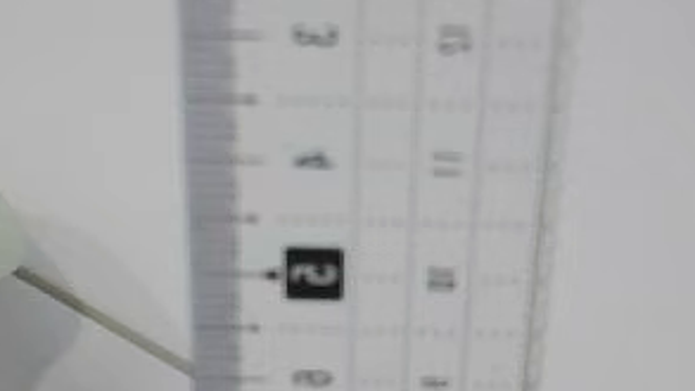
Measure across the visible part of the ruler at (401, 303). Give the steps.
Real size ~ 3.1 cm
Endpoints: (193, 303), (542, 303)
Apparent size = 542 - 193 = 349 px
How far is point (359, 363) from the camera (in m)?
0.10
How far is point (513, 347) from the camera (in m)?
0.10
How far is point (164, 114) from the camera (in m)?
0.46
